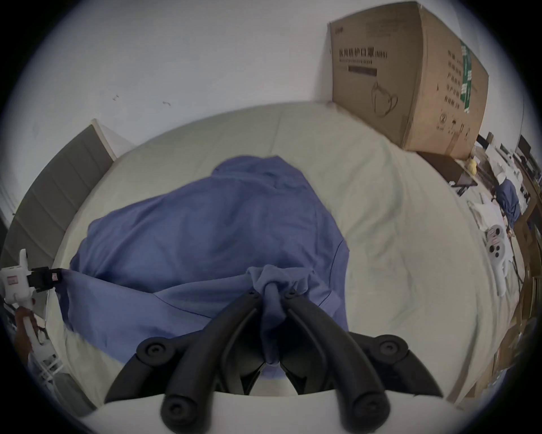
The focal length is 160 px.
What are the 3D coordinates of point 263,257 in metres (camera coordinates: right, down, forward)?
(-0.008, 0.047, 0.185)

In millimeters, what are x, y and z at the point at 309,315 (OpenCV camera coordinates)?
(19, 48, 67)

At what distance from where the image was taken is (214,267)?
0.183 metres

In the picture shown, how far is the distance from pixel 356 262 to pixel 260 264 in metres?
0.117

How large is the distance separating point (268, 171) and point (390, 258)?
0.230 metres

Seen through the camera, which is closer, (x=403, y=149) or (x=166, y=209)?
(x=166, y=209)

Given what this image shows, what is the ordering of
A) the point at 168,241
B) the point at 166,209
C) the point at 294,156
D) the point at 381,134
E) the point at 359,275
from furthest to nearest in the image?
the point at 381,134 > the point at 294,156 > the point at 166,209 > the point at 168,241 > the point at 359,275

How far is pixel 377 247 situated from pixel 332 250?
0.067 metres

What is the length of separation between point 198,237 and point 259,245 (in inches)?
3.58

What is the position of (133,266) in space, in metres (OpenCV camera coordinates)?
(-0.225, 0.080, 0.192)

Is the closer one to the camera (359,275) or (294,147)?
(359,275)

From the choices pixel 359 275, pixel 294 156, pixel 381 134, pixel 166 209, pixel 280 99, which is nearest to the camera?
pixel 359 275

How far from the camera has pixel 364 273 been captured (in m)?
0.164

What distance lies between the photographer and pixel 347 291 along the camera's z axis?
6.11 inches

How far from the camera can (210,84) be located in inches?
23.97

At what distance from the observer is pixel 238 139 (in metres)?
0.427

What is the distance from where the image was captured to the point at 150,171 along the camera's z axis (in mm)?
410

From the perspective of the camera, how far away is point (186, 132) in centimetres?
60.2

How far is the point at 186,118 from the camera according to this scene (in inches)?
28.72

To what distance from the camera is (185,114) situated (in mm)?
708

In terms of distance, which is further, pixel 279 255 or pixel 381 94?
pixel 381 94

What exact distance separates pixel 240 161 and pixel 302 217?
0.563ft

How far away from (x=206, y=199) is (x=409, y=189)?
379mm
